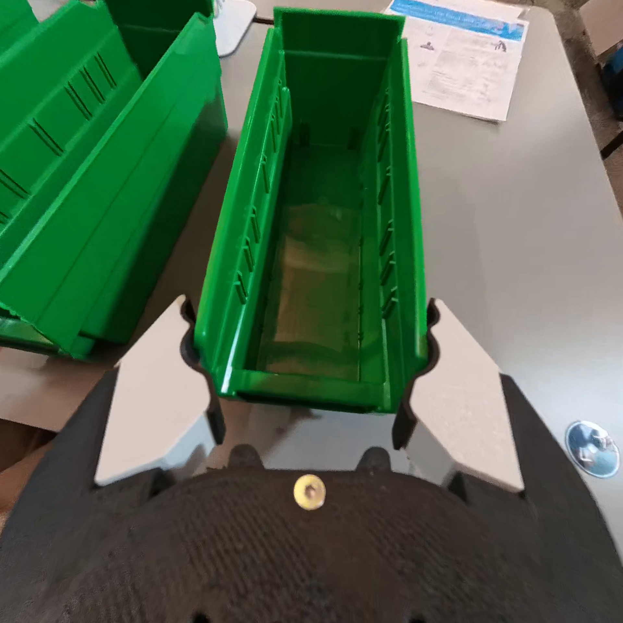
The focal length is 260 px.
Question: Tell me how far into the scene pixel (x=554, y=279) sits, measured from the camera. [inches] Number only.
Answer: 9.2

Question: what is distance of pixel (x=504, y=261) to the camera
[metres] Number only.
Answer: 0.241

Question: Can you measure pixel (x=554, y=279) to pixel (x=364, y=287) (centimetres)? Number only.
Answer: 17.9

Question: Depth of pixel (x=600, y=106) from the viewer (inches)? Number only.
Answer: 60.9

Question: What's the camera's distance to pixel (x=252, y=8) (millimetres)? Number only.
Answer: 410

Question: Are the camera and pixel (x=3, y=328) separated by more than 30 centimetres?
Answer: no

